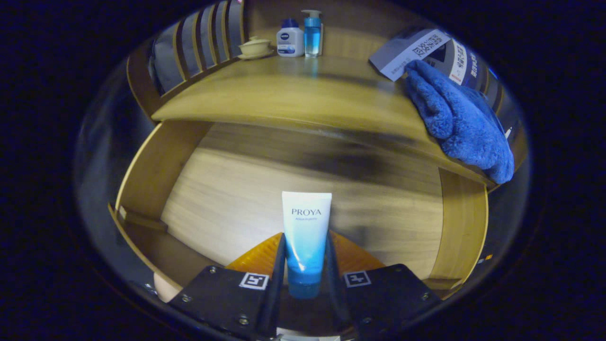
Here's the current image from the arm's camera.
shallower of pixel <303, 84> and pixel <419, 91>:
pixel <419, 91>
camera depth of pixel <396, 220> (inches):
7
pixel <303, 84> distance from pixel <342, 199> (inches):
7
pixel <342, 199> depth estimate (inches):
8
